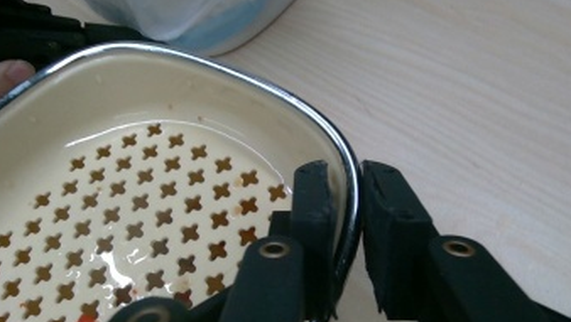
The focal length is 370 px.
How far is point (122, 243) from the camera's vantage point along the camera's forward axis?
0.12 m

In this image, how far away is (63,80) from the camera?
0.14m

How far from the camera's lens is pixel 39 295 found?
0.12 m

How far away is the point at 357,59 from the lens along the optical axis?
0.30 m

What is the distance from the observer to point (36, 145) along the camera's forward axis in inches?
5.63

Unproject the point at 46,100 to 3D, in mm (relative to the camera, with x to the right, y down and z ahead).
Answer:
(-84, -21, 136)

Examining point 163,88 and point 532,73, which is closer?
point 163,88

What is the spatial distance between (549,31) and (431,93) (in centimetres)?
11.8

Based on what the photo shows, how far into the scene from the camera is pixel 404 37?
30.3 centimetres

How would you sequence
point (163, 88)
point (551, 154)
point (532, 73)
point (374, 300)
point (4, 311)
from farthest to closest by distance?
point (532, 73) > point (551, 154) > point (374, 300) > point (163, 88) > point (4, 311)

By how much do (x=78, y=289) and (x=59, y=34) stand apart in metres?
0.23

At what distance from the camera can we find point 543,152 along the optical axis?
0.23 metres

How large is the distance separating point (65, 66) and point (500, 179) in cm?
23.9

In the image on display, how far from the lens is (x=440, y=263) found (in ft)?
0.21

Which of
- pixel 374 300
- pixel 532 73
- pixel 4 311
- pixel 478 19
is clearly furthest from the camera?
pixel 478 19

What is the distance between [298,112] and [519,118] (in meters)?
0.21

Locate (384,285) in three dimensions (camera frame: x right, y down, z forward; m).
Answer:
(0.021, 0.027, 0.076)

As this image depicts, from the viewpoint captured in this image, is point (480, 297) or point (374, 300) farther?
point (374, 300)

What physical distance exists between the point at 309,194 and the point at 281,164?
0.04m

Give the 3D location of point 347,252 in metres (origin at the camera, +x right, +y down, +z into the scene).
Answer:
(0.015, 0.022, 0.086)

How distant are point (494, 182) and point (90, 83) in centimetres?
22.7

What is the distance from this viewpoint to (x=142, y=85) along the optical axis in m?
0.15
